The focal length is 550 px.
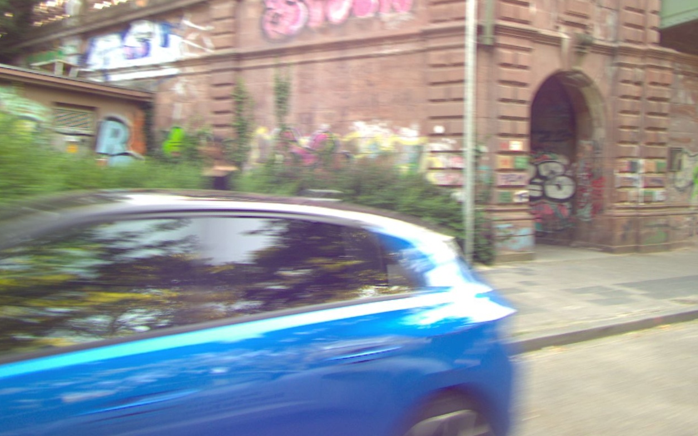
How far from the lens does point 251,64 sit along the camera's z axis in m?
12.3

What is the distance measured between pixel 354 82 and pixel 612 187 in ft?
19.5

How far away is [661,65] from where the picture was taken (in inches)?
492

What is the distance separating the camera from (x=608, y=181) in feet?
39.9

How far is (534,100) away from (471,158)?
395 centimetres

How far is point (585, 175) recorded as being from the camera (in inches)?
492

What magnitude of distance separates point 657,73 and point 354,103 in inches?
266

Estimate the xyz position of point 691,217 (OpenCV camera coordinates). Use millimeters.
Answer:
(8087, -31, 13624)

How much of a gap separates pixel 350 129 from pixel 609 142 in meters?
5.59

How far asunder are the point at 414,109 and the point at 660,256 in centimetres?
583

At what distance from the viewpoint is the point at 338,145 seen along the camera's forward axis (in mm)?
11511

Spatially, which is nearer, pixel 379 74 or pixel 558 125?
pixel 379 74

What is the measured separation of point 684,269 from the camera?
10.2 meters

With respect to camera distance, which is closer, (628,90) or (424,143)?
(424,143)

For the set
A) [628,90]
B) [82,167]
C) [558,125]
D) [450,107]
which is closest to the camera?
[82,167]

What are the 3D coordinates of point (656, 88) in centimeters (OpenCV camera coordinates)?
(672, -276, 1241)

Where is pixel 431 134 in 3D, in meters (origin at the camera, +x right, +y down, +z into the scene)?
(1.55, -1.53, 10.49)

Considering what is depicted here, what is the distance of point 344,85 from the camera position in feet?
37.0

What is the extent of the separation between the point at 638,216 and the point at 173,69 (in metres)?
11.2

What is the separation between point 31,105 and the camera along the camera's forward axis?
35.7ft

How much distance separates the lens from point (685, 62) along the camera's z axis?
13.2 meters

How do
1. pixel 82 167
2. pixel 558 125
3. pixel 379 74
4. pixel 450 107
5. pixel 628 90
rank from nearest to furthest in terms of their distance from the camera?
1. pixel 82 167
2. pixel 450 107
3. pixel 379 74
4. pixel 628 90
5. pixel 558 125

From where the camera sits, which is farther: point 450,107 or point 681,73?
point 681,73
